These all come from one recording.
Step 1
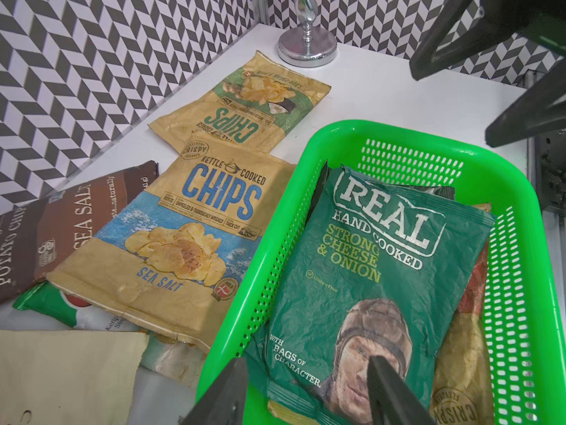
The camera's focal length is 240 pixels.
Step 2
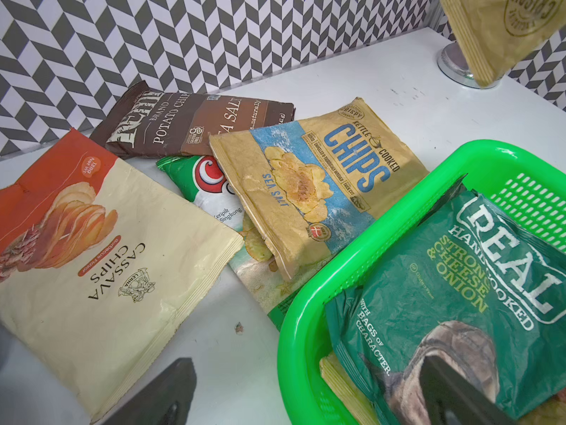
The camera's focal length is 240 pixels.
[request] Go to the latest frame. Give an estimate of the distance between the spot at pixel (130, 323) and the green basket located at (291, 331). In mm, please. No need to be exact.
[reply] 150mm
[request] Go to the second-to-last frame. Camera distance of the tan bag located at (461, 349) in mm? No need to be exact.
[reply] 216mm
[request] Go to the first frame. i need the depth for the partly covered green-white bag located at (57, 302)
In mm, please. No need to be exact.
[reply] 269mm
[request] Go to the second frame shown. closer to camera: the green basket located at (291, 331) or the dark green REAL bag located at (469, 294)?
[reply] the green basket
